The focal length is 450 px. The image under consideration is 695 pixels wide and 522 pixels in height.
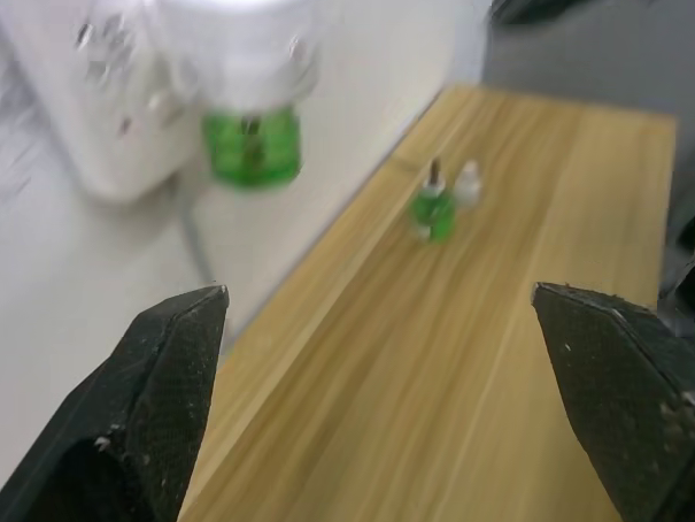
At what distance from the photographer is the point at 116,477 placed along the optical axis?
5.8cm

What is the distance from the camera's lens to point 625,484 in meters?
0.071

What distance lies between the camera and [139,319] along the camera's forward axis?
0.254 ft

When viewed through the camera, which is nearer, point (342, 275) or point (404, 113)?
point (342, 275)

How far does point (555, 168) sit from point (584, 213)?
0.246 feet

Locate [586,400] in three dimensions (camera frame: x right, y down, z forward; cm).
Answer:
(4.3, 2.5, 8.2)

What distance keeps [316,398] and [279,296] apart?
10.3 centimetres

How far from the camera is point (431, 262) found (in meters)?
0.405

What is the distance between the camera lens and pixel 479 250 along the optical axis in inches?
16.24

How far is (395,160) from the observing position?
51.9cm

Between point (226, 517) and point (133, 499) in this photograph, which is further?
point (226, 517)

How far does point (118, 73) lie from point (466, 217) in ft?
1.133

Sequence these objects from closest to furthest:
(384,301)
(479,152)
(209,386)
(209,386)
(384,301)
(479,152)

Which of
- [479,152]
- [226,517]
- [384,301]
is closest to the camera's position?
[226,517]

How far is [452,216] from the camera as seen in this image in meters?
0.431

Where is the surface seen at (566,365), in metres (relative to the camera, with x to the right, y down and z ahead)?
(0.043, 0.020, 0.090)

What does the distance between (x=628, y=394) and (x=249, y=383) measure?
11.71 inches

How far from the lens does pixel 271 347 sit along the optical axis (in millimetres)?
356

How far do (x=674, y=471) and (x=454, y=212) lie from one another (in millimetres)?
392

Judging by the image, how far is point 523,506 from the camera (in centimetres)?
27.0

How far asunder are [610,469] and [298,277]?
1.124ft

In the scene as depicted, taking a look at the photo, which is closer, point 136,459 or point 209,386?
point 136,459

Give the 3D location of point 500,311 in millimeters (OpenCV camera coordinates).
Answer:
(121, 39, 365)
